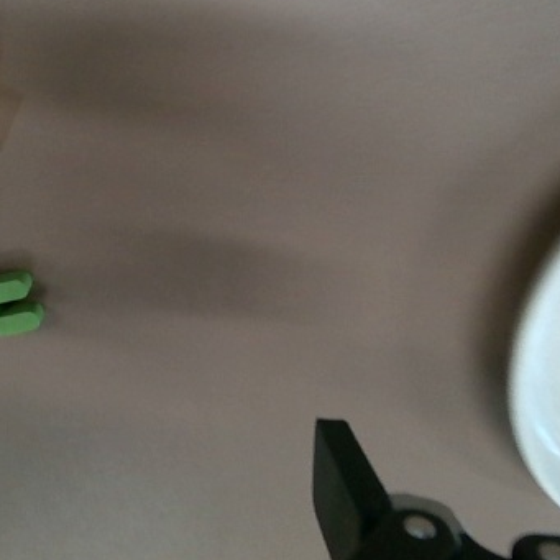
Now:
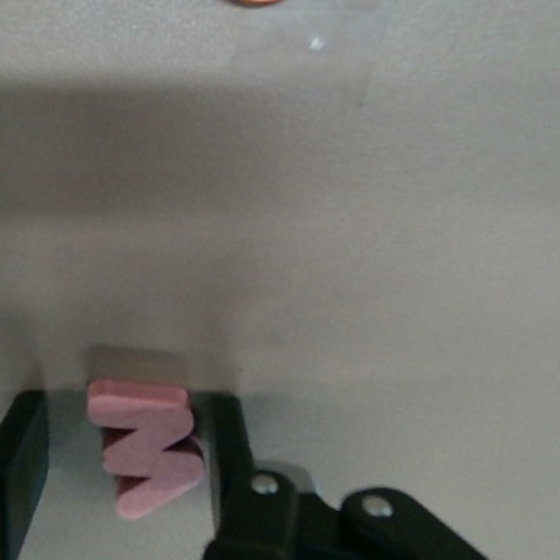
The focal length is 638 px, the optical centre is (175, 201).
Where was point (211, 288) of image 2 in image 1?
out of view
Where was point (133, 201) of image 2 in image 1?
out of view
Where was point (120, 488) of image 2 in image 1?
out of view
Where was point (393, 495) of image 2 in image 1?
on the gripper
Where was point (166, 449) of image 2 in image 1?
out of view
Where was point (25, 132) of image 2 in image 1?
out of view
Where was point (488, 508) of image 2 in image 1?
[69, 404]
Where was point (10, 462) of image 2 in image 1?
on the gripper
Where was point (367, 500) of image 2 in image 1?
on the gripper
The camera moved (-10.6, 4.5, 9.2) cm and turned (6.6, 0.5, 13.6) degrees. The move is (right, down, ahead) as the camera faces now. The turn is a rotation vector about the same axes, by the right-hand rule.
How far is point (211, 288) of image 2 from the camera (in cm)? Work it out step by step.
Same point in image 1: out of view, so can't triangulate
Depth ≈ 14.8 cm
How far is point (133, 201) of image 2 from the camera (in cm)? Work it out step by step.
Same point in image 1: out of view, so can't triangulate
Depth ≈ 14.2 cm
